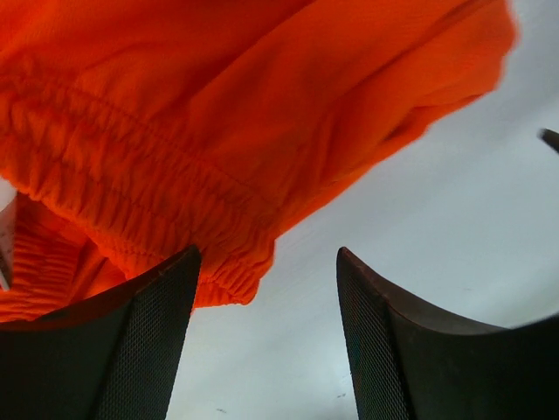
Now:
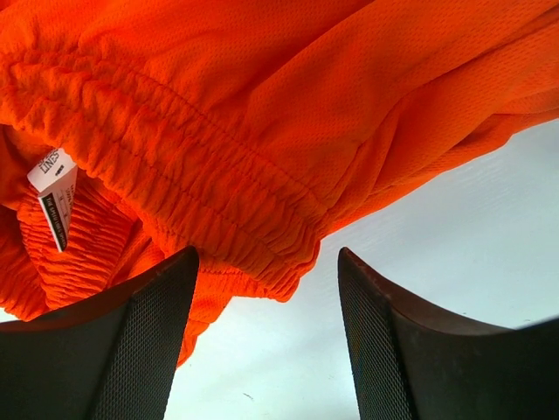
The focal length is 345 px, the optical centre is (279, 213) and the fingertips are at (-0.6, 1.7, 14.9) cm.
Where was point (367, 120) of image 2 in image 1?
[304, 122]
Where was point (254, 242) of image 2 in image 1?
[207, 244]
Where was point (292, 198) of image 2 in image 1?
[239, 200]
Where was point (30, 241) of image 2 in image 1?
out of view
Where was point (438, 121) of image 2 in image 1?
[370, 117]
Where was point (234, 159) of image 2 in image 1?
[180, 167]
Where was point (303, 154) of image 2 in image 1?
[246, 158]
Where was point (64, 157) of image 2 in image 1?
[2, 185]
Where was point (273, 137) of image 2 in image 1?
[217, 144]
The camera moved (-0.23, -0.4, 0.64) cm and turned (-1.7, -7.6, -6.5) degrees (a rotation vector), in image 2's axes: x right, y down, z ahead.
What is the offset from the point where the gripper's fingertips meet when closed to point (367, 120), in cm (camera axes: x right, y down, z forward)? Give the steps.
Match in image 1: (304, 122)
Lens distortion: small
With the camera's turn undone = (304, 122) rotated by (1.7, 7.6, 6.5) degrees = (362, 115)
Shift in x = 362 − 367 = -5 px, too small to triangulate
Depth by eye ≈ 13.5 cm
Right of the camera = (x − centre x) × depth / focal length = (367 − 279) × 13.5 / 345 = 3.4 cm
Down from the camera = (y − centre y) × depth / focal length = (120 − 213) × 13.5 / 345 = -3.6 cm
Offset = (right, down, depth) − fingertips = (3.4, -3.6, 13.5) − (-0.6, 1.7, 14.9) = (4.0, -5.3, -1.4) cm
Would closing now pinch that exact spot? no
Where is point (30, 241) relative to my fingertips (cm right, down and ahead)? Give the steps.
Match in image 1: out of view, so can't triangulate
Depth by eye ≈ 15.4 cm
Right of the camera ≈ -11.3 cm
Down from the camera ≈ 1.3 cm
Offset = (right, down, depth) − fingertips = (-11.3, 1.3, 15.4) − (-0.6, 1.7, 14.9) = (-10.7, -0.4, 0.5) cm
Would closing now pinch that exact spot? no
